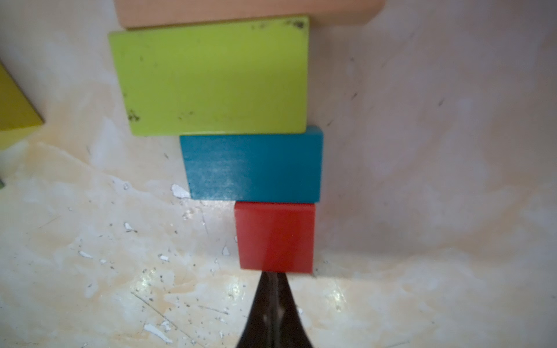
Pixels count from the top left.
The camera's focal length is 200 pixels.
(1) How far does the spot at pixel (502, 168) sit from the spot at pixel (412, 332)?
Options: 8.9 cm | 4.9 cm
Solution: 8.9 cm
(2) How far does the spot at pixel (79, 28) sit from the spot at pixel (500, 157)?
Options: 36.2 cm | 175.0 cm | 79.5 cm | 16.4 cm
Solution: 16.4 cm
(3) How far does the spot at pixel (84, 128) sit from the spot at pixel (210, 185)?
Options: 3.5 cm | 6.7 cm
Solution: 6.7 cm
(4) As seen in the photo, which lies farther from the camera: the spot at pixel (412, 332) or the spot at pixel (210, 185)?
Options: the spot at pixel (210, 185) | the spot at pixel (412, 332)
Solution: the spot at pixel (412, 332)
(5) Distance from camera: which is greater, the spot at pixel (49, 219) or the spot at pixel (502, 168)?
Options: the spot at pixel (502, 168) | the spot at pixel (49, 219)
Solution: the spot at pixel (49, 219)
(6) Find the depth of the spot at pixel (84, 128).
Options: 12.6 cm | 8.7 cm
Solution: 8.7 cm
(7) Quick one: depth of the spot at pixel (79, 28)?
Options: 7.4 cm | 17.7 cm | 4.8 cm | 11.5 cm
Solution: 7.4 cm
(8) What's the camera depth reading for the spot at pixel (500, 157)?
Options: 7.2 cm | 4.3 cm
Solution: 7.2 cm
